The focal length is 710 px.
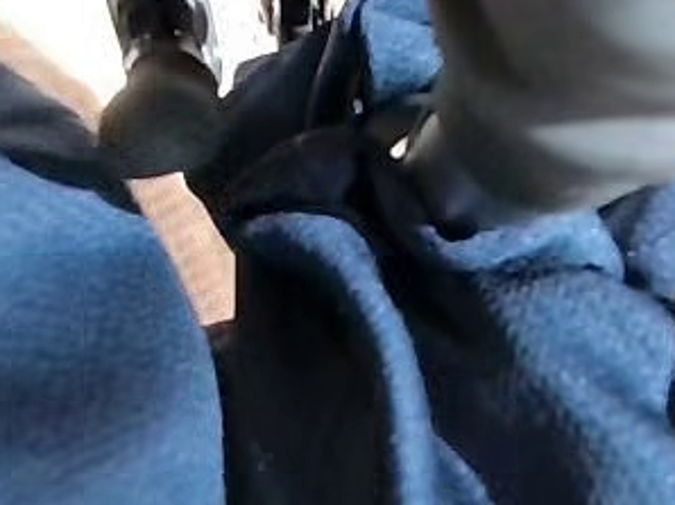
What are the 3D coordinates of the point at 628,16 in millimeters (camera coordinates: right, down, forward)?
(22, -18, 56)

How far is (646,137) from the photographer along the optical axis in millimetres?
69

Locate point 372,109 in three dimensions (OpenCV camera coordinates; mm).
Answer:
(6, -23, 115)

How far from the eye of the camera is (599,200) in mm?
81

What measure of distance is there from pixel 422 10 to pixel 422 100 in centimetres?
1.9

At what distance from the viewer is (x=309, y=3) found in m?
0.143

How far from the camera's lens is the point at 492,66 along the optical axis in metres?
0.069

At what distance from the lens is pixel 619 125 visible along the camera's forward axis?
0.224 feet

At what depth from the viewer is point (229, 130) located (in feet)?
0.425

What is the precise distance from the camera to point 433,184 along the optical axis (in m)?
0.084

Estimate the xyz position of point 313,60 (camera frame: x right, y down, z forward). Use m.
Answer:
(-0.004, -0.035, 0.129)

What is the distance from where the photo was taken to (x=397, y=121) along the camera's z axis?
105 millimetres

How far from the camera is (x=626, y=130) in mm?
69
